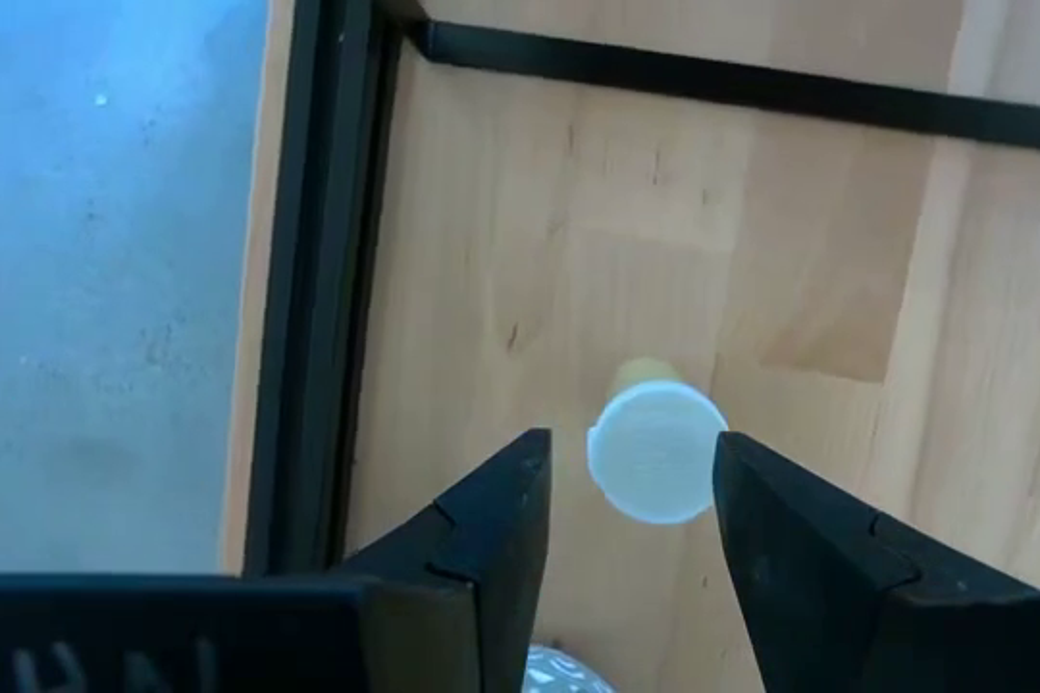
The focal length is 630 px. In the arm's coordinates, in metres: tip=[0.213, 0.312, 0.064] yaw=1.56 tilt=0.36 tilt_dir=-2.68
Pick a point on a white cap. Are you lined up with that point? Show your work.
White cap: at (651, 453)
Where the gripper would land: (642, 448)
Gap right in the image ≈ 0.001 m
Gap up in the image ≈ -0.001 m
Image right, in the arm's axes = (cos(yaw), sin(yaw)) = (cos(1.56), sin(1.56)) = (0.011, 1.000)
Image up, in the arm's axes = (-sin(yaw), cos(yaw)) = (-1.000, 0.011)
Move = gap right × image right + gap up × image up = 0.001 × (0.011, 1.000) + (-0.001) × (-1.000, 0.011) = (0.001, 0.001) m
Goal = tip + move = (0.213, 0.312) + (0.001, 0.001) = (0.214, 0.313) m
Distance to move = √(0.001² + 0.001²) = 0.001 m
Lined up (within 0.02 m)? 0.001 < 0.02, so yes
